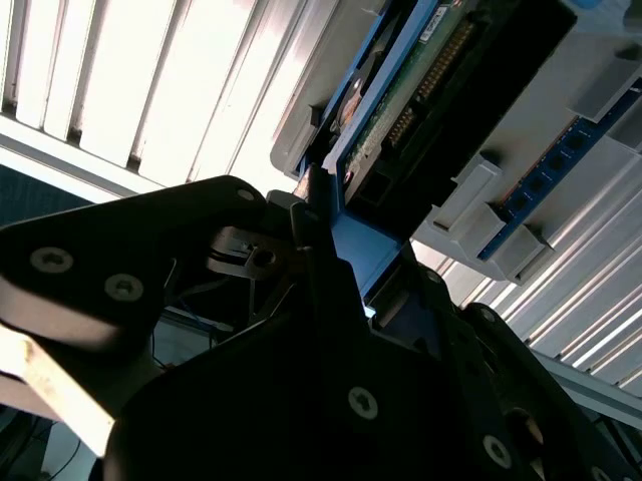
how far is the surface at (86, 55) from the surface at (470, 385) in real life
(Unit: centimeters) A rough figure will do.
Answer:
26 centimeters
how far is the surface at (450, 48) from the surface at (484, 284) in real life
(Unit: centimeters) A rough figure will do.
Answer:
26 centimeters
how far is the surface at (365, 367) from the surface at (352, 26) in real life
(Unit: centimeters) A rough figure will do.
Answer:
20 centimeters
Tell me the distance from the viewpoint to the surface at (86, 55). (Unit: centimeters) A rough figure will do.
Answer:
23 centimeters
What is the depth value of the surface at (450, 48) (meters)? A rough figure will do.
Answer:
0.10 meters
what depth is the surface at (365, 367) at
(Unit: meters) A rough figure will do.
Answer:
0.07 meters
